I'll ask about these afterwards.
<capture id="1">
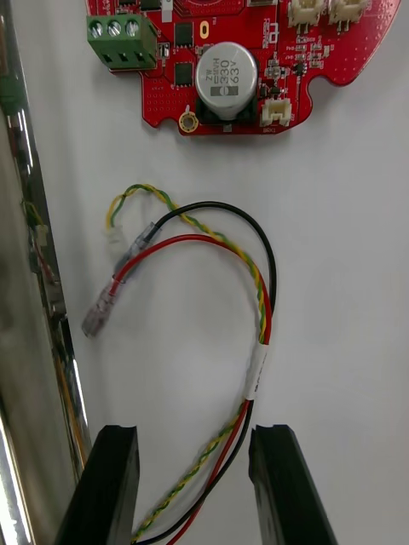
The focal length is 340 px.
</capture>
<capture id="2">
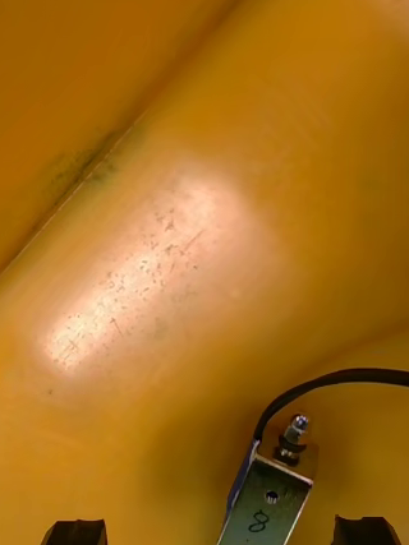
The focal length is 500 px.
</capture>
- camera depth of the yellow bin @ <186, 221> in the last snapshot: 111 mm
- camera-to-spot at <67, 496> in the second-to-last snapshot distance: 127 mm
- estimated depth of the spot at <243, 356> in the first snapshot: 128 mm
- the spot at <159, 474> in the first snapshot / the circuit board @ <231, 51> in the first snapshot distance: 153 mm
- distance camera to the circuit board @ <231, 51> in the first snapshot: 82 mm
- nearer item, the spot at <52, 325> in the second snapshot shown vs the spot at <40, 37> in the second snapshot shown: the spot at <40, 37> in the second snapshot shown
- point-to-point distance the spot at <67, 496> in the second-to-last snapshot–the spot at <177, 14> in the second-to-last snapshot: 169 mm
